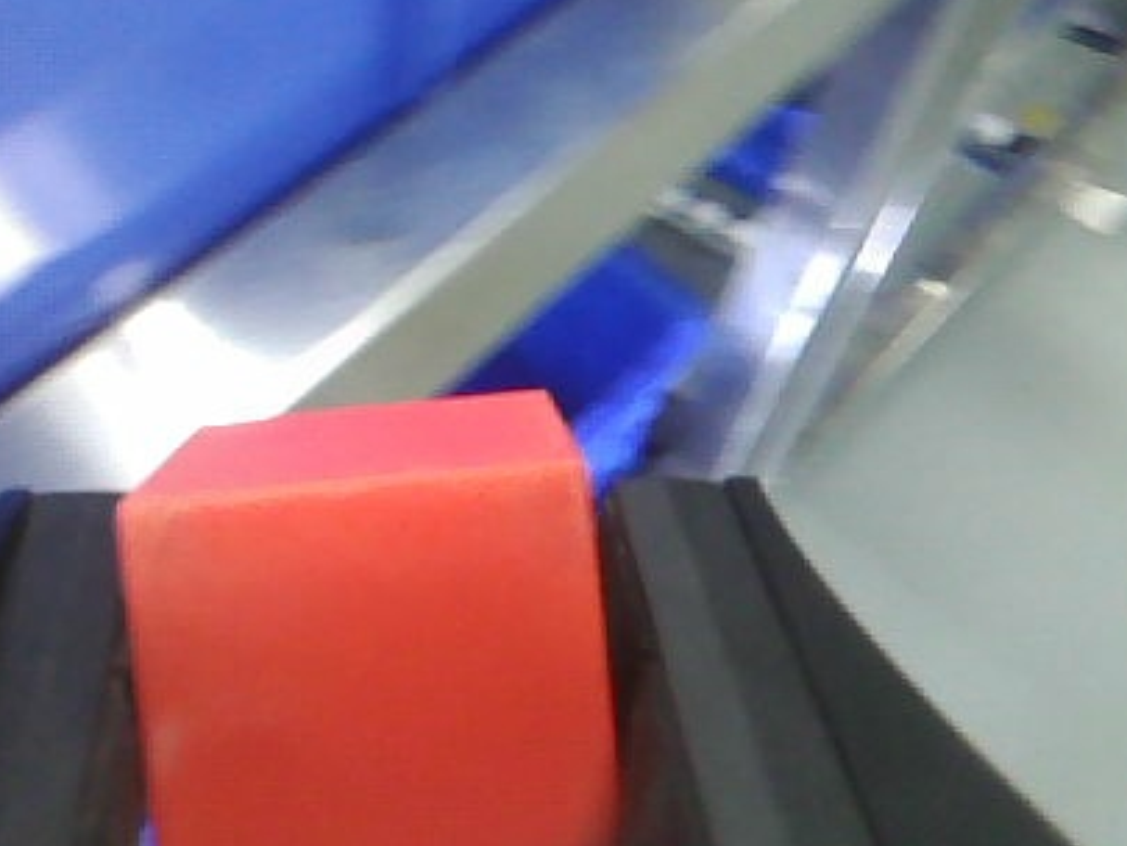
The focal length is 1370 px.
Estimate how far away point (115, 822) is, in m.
0.090
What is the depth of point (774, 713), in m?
0.086
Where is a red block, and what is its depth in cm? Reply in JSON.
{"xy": [371, 669], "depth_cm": 9.9}
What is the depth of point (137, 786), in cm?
10.0
